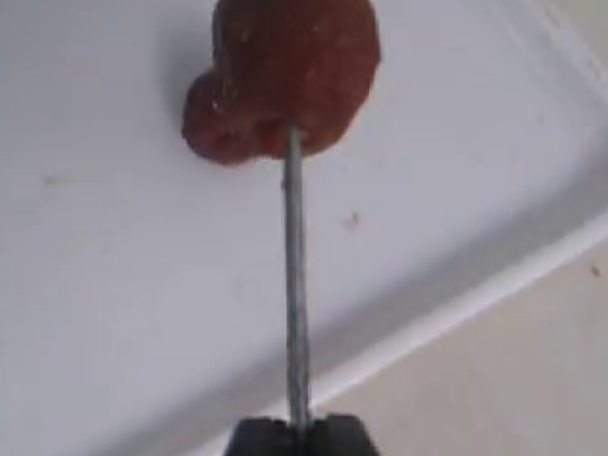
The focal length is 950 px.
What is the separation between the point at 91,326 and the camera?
27.2 centimetres

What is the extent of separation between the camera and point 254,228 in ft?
0.92

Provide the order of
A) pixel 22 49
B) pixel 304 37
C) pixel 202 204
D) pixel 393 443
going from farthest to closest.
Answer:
pixel 22 49 → pixel 202 204 → pixel 393 443 → pixel 304 37

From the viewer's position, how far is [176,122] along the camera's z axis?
295mm

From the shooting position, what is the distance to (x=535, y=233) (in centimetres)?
27.2

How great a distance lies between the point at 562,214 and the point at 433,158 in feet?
0.13

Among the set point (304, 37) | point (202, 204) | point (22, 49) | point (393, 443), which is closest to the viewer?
point (304, 37)

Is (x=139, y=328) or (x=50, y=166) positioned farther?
(x=50, y=166)

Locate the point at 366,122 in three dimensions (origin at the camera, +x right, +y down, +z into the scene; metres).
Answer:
(0.019, -0.033, 0.292)

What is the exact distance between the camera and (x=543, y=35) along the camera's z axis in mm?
294

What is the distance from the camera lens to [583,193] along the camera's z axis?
0.909 feet

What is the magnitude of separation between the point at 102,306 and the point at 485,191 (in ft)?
0.38

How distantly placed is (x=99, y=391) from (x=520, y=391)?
11.6 centimetres

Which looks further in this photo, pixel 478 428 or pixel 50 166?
pixel 50 166

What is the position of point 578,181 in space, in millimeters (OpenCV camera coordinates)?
(80, -14, 280)

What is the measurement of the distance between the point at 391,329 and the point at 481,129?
7.1 centimetres

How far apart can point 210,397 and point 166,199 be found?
6.2cm

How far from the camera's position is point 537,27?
29.5 centimetres

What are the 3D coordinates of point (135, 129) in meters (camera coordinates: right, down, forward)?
(-0.053, -0.031, 0.295)

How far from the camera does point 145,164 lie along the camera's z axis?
0.29 meters

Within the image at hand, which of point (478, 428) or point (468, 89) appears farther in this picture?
point (468, 89)

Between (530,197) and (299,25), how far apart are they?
7.19 inches

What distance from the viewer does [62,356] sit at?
269mm
